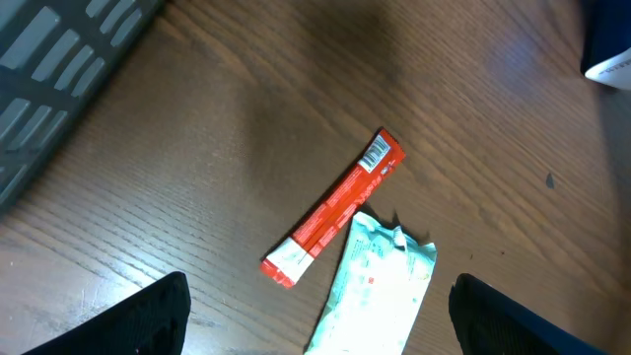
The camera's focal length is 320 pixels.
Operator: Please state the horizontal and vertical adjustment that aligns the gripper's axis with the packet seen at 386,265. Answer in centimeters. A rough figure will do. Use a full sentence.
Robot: Move the gripper 6 cm to the right and 10 cm down.
